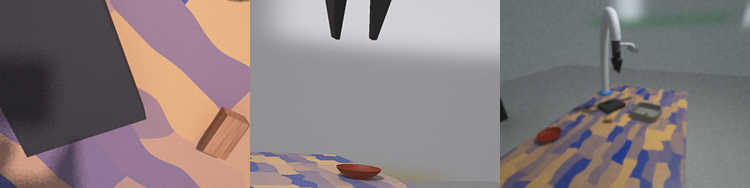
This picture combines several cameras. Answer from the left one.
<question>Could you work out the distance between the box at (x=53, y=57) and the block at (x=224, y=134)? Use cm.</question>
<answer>15.8 centimetres</answer>
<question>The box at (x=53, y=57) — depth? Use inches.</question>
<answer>12.2 inches</answer>
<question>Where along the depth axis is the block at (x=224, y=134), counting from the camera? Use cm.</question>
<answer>35.8 centimetres</answer>
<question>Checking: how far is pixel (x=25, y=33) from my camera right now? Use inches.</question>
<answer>11.9 inches</answer>
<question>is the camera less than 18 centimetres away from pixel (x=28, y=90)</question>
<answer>No</answer>
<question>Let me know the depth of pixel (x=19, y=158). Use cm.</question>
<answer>37.8 centimetres</answer>
